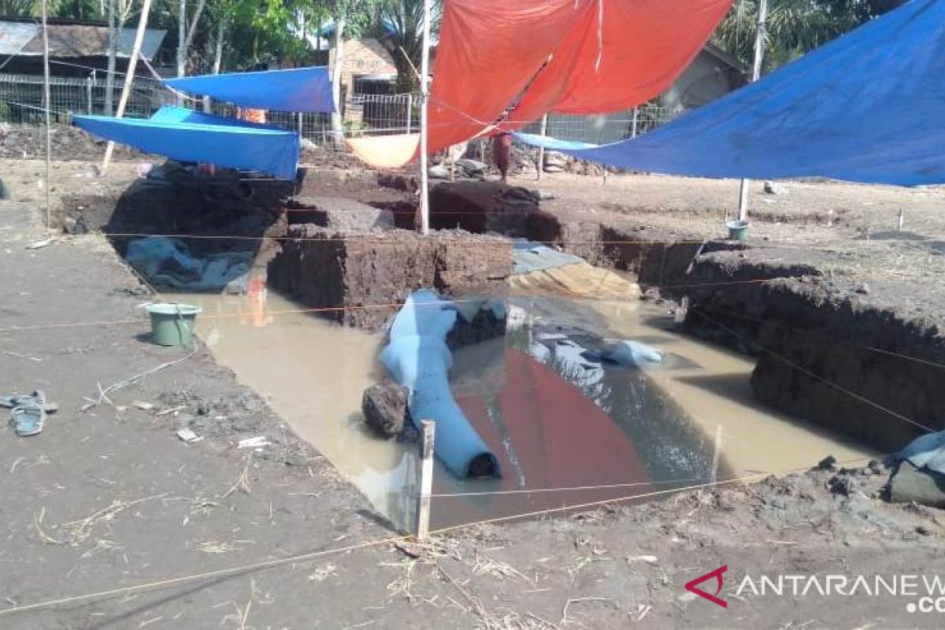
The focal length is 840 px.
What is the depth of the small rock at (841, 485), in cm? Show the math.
Endpoints: (828, 484), (855, 484)
Real span: about 14.0 cm
Apparent span = 855 - 828 = 27 px
Depth = focal length * real span / apparent span = 840 * 14.0 / 27 = 435.6 cm
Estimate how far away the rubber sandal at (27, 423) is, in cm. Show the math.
Endpoints: (11, 417), (46, 417)
Real span: about 20.1 cm
Apparent span = 46 - 11 = 35 px
Depth = focal length * real span / apparent span = 840 * 20.1 / 35 = 482.4 cm
